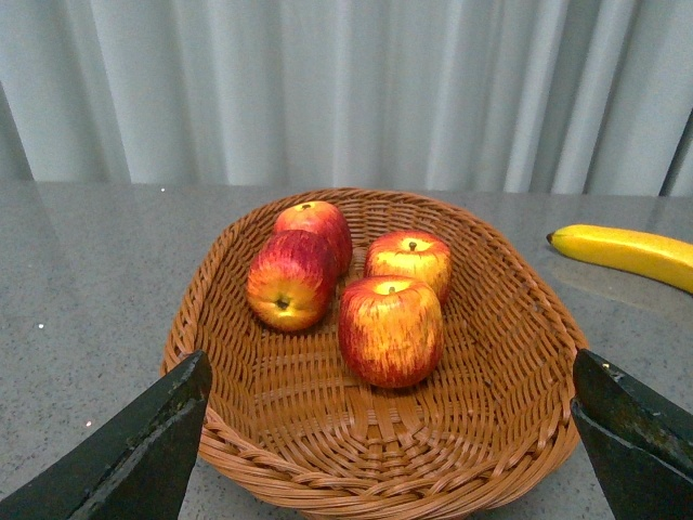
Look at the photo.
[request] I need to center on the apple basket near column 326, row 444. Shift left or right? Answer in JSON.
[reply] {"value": "left"}
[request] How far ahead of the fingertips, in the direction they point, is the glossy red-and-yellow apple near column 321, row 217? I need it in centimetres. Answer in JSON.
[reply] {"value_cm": 25.8}
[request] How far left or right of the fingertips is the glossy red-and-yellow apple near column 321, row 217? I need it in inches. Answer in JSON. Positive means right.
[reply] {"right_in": -1.2}
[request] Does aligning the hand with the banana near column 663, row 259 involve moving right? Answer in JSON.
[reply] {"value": true}
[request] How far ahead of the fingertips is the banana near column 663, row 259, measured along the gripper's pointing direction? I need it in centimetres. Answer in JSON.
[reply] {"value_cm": 28.6}
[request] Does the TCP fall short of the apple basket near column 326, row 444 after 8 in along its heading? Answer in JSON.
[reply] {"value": false}
